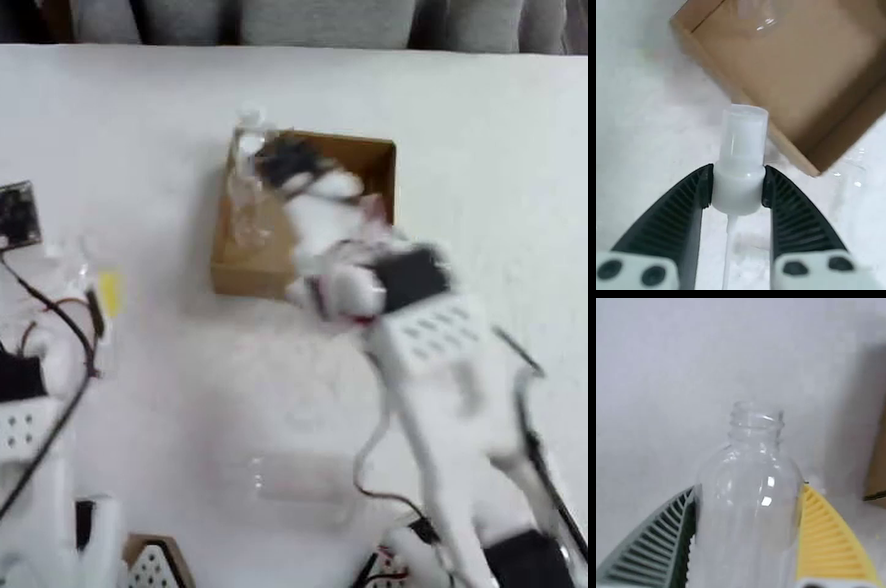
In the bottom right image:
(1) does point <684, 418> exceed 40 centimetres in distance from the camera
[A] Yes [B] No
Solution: [B]
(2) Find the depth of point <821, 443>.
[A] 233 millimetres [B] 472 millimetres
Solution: [A]
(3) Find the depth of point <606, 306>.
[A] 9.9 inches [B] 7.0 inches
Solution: [A]
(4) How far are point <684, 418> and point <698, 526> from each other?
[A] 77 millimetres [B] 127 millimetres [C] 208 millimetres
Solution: [B]
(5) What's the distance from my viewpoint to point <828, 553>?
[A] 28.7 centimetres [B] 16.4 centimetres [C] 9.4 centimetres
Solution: [C]
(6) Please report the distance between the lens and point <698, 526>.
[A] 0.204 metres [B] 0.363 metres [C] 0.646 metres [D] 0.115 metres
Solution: [D]
